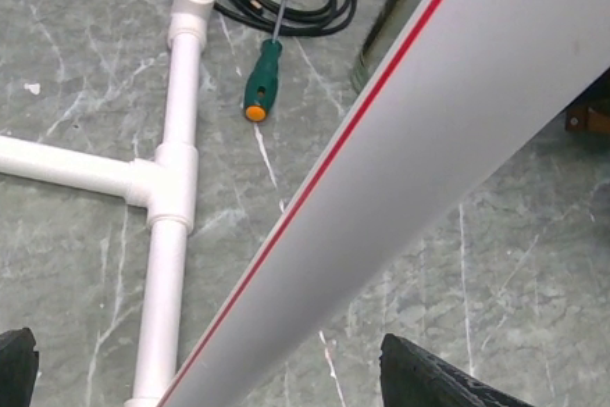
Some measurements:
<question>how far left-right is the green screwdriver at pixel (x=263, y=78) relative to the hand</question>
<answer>right: 3.0 centimetres</answer>
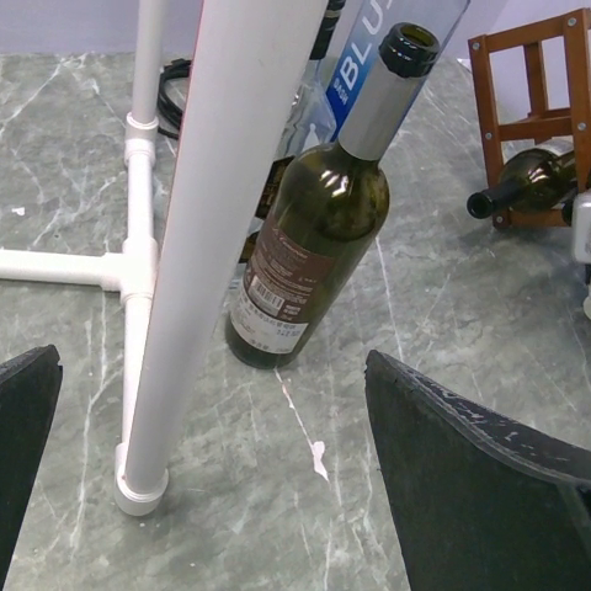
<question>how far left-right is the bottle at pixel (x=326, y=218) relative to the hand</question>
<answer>right: 6.3 centimetres</answer>
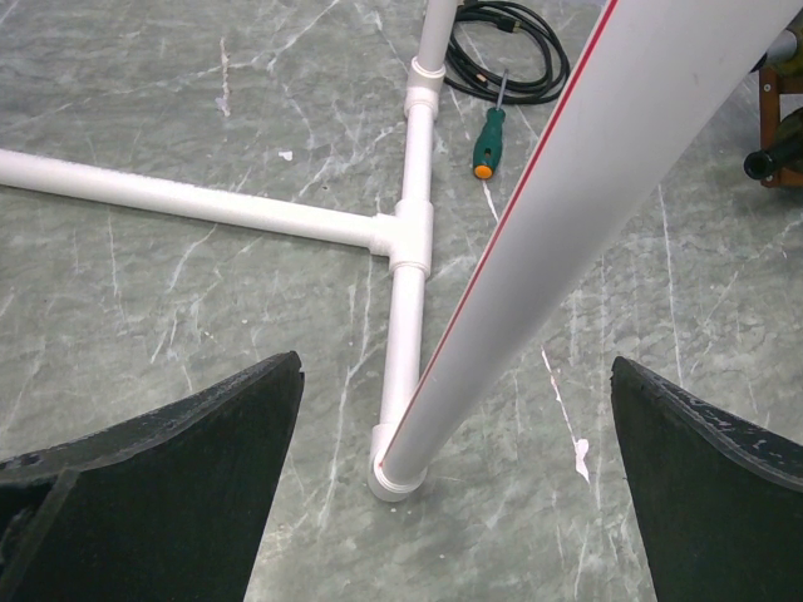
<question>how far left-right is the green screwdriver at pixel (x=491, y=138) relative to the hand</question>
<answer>right: 1.7 centimetres</answer>
